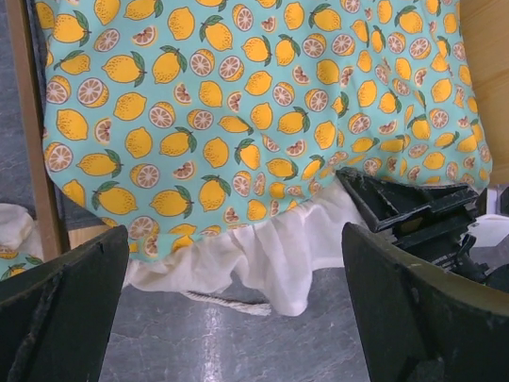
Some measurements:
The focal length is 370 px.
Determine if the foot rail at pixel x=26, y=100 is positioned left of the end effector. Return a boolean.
true
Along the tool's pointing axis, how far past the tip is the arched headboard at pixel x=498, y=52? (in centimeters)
29.5 centimeters
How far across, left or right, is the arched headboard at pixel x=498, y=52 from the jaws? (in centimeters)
right: 29.4 centimeters
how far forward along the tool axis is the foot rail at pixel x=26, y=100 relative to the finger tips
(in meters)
0.141 meters
